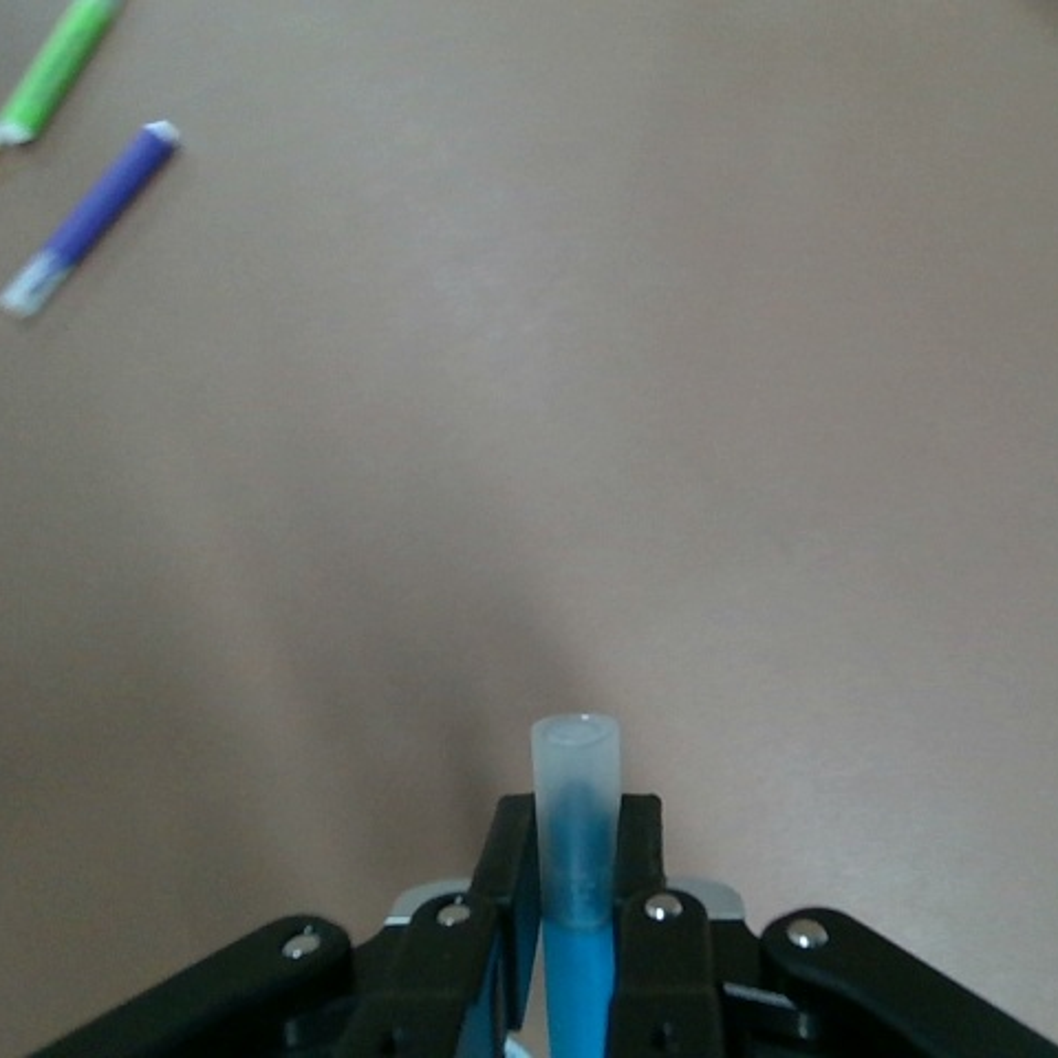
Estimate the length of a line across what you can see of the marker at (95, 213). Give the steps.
True size ~ 13.7 cm
Endpoints: (12, 311), (171, 125)
Apparent size = sqrt((171 - 12)**2 + (311 - 125)**2) = 245 px
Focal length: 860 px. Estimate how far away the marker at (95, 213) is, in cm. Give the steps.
Distance from the camera = focal length * true size / apparent size = 860 * 13.7 / 245 = 48.1 cm
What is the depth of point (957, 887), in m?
0.35
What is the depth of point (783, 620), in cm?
38.5
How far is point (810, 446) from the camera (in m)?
0.41
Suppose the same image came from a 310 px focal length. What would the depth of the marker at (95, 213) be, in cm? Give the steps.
Distance from the camera = focal length * true size / apparent size = 310 * 13.7 / 245 = 17.3 cm
